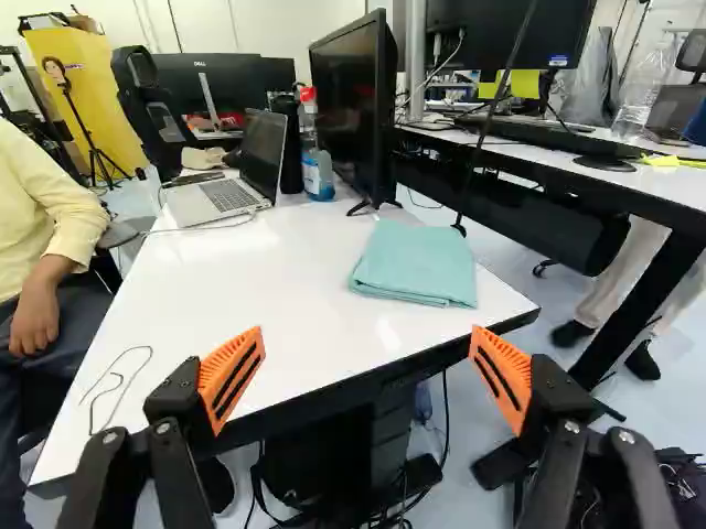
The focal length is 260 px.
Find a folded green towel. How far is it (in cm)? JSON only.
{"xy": [417, 262], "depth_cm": 45.3}
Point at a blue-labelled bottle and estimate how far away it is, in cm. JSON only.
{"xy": [316, 166], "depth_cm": 68.7}
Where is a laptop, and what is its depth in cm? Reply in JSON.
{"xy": [238, 183], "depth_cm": 83.0}
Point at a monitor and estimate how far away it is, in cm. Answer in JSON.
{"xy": [356, 109], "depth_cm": 56.6}
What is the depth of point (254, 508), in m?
0.78
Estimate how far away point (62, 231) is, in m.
0.59
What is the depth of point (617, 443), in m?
0.09
